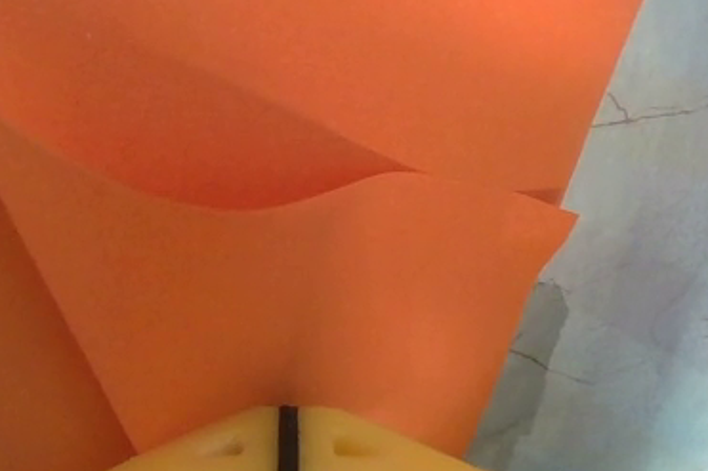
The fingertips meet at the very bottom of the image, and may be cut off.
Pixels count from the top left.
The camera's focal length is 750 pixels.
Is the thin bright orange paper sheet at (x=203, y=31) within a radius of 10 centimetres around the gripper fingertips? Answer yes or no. yes
